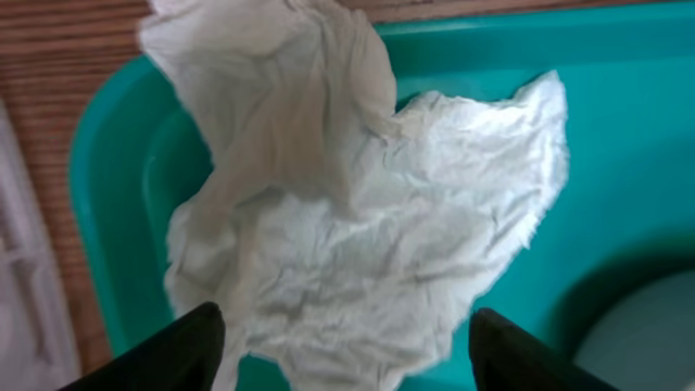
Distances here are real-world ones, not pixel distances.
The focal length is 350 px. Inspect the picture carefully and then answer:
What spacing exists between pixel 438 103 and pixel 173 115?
0.289ft

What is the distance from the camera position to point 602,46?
10.8cm

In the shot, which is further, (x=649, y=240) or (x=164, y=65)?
(x=649, y=240)

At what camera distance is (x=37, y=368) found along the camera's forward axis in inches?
5.49

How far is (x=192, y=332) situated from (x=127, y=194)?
0.218 ft

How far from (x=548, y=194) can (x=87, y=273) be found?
17.5 cm

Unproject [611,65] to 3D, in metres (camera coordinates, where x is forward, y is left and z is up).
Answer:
(0.113, -0.085, 0.043)

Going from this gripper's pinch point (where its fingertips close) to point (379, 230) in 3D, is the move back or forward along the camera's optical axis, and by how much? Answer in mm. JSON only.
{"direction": "forward", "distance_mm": 32}

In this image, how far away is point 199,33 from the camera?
105 millimetres

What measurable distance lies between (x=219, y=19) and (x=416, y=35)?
0.06 metres

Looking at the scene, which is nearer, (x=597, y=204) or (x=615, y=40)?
(x=615, y=40)

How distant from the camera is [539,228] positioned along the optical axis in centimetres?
13.0

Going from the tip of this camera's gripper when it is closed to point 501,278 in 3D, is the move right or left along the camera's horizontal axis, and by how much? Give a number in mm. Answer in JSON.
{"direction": "right", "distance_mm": 59}

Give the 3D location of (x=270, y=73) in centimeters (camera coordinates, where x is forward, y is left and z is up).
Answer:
(11.0, 2.4, 3.9)

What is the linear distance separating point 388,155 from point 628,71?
83 mm

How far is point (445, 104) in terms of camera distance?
0.11m

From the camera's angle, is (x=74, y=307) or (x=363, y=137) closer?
(x=363, y=137)

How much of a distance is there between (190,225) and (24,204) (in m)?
0.06

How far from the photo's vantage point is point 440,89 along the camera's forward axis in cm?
11.8

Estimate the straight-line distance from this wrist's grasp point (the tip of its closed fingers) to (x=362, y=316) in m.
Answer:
0.04

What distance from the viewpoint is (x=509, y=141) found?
118 millimetres

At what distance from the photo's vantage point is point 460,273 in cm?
13.0

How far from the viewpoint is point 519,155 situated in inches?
4.68

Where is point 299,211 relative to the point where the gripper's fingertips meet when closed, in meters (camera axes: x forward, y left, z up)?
(0.028, 0.016, 0.029)

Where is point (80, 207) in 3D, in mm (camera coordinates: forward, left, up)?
(112, 86, -3)
